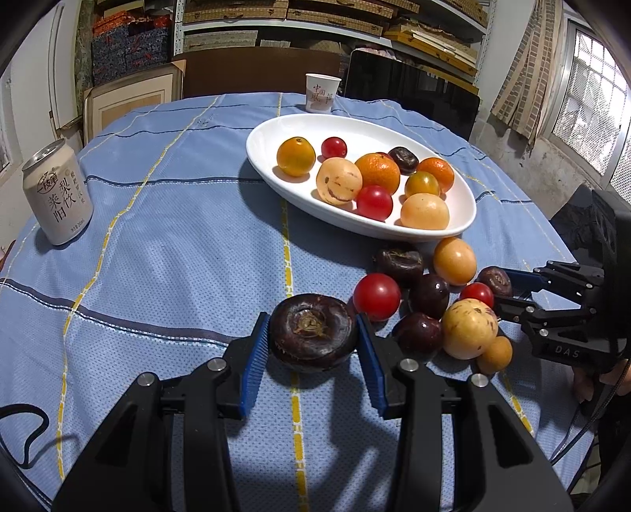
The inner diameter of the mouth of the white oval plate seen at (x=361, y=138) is 0.247 m.
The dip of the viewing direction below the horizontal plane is 48°.
